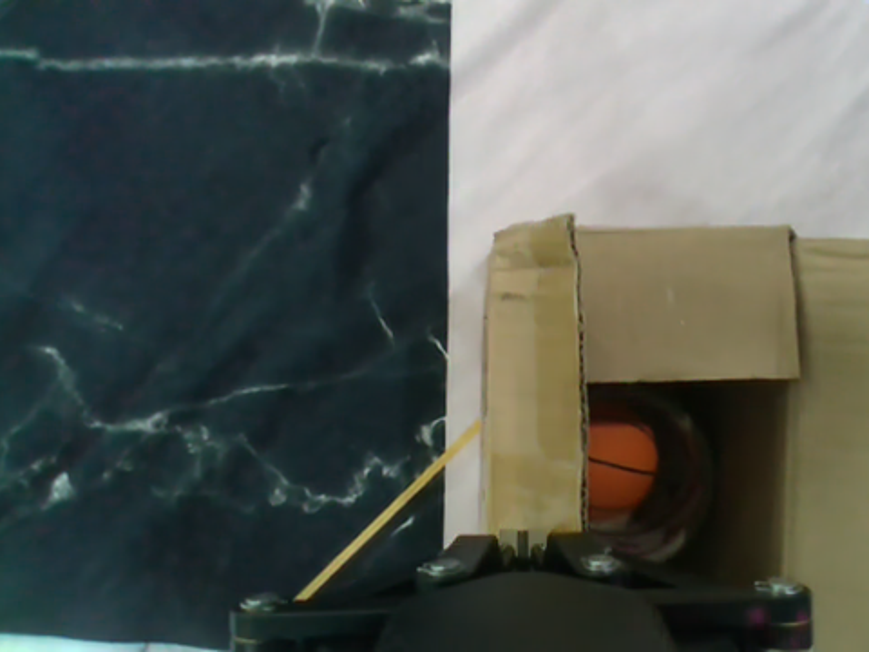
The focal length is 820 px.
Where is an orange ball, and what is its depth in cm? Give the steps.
Position in the image: (623, 446)
Edge pixels: (622, 422), (622, 509)
Apparent size = 509 - 422 = 87 px
Real size: about 4.1 cm
Distance = focal length * real size / apparent size = 820 * 4.1 / 87 = 38.6 cm
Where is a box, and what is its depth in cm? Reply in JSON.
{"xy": [795, 332], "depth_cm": 30.0}
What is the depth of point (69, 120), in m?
0.422
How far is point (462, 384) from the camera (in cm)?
43.6
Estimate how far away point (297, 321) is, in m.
0.429
